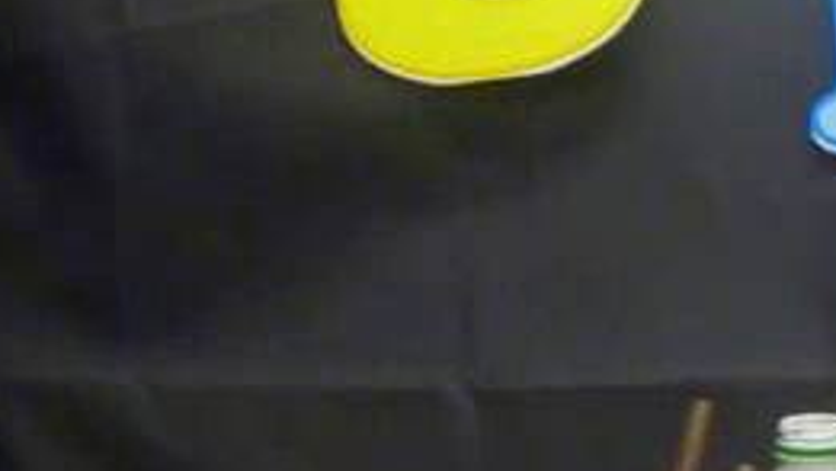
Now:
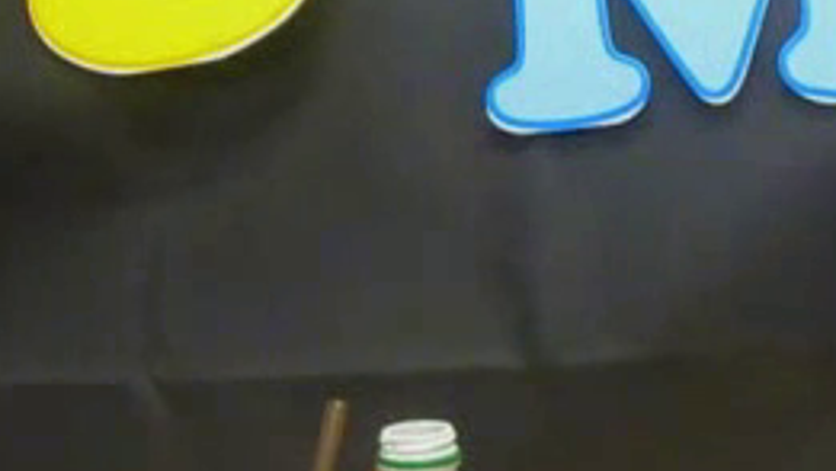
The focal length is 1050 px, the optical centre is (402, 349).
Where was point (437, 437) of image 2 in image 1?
[833, 428]
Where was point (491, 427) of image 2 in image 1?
hidden
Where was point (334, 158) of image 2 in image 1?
[663, 171]
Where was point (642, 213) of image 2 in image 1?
out of view
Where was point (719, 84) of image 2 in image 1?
out of view
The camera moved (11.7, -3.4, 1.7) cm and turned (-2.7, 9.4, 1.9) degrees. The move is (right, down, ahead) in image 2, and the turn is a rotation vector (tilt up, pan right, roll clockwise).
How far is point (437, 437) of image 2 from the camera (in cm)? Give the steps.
In image 1: (833, 428)
Lens distortion: too large to triangulate
Estimated depth ≈ 50.1 cm
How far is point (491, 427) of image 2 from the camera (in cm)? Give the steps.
In image 1: hidden, so can't triangulate
Estimated depth ≈ 75.9 cm
